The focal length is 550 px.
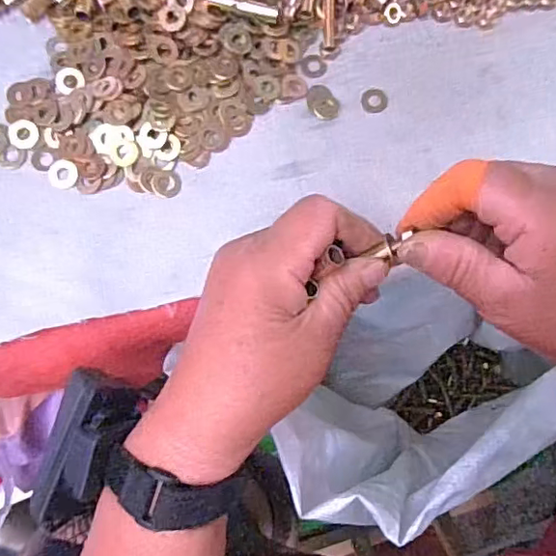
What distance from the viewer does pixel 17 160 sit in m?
0.34

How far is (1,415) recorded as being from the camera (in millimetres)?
399

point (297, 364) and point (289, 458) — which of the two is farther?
point (289, 458)

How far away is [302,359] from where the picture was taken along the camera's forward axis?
240mm

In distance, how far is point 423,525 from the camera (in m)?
0.35

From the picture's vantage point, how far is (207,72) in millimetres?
355

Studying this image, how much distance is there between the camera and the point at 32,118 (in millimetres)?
349

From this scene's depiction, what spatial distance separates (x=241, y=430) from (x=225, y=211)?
0.15 metres

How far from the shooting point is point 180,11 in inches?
14.01

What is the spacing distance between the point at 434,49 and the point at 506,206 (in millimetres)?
188

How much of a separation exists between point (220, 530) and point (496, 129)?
28.5cm

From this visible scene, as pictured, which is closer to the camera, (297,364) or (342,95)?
(297,364)

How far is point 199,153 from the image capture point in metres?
0.35

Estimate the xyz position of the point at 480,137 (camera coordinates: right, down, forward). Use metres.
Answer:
(0.127, -0.087, 0.346)

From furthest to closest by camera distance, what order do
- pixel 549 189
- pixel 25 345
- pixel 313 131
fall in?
pixel 313 131 > pixel 25 345 > pixel 549 189

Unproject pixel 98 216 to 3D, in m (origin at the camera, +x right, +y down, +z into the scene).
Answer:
(-0.105, -0.035, 0.335)

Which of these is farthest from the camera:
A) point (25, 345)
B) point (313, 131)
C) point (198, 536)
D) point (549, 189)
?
point (313, 131)

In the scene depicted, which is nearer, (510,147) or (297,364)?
(297,364)

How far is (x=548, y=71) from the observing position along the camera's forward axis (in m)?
0.36

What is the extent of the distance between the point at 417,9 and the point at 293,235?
0.22m

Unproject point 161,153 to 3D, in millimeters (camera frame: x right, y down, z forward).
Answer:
(-70, -74, 345)

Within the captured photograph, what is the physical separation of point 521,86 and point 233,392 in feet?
0.91

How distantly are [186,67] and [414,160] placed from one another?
0.15 meters
